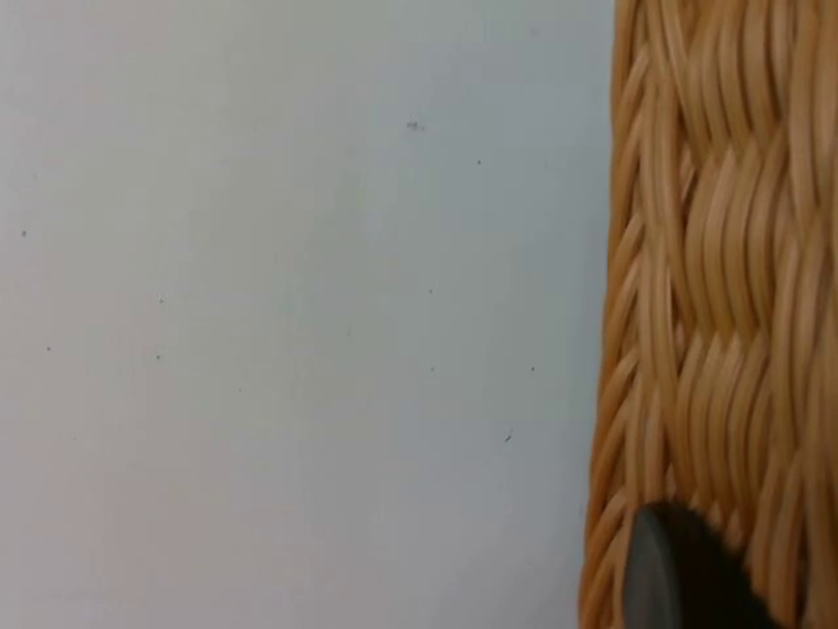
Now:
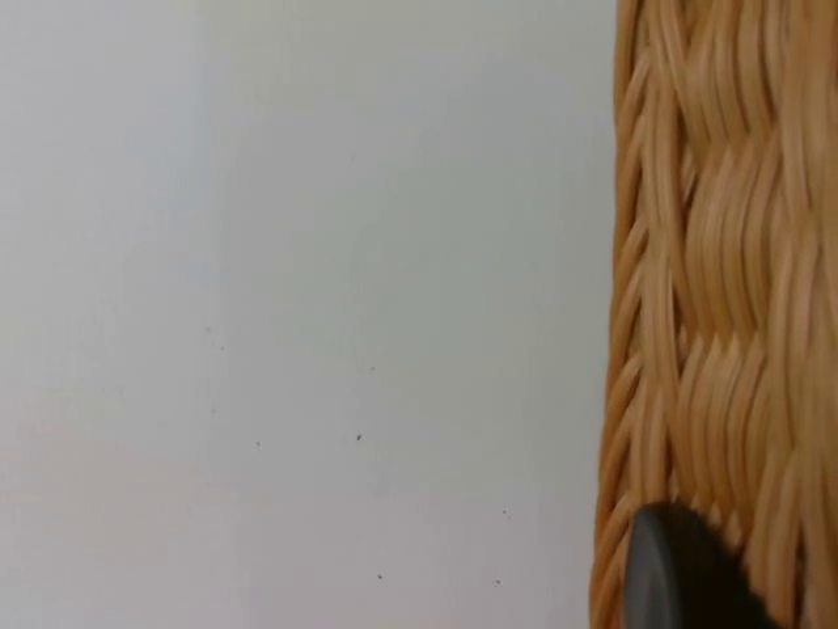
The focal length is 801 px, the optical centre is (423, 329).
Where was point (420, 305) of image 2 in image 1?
[70, 131]
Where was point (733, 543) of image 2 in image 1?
on the gripper
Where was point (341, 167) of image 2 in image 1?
out of view
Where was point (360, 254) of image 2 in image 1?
[12, 85]
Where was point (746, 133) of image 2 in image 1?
moved
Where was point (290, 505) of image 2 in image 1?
out of view
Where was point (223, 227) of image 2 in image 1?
out of view
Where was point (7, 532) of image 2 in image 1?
out of view
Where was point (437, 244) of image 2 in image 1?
[84, 82]
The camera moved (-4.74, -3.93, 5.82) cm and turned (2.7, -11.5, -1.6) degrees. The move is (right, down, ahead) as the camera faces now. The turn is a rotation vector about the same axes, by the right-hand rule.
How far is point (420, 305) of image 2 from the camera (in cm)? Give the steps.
Same point in image 1: (70, 131)
Lens distortion: small
With the camera's turn undone = (70, 131) rotated by (-2.7, 11.5, 1.6) degrees = (256, 175)
Disparity in x = 256 - 420 = -164 px
Pixels from centre = 256 - 423 = -167 px
Depth = (focal length * move right - pixels from centre * move ahead) / disparity = (801 * (-4.74) - (-167) * 5.82) / (-164) = (-3796.74 - (-971.94)) / (-164) = -2824.8 / (-164) = 17.2 cm
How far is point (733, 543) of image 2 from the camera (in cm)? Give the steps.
Same point in image 1: it moves with the camera, so can't triangulate
Estimated depth ~ 10.3 cm
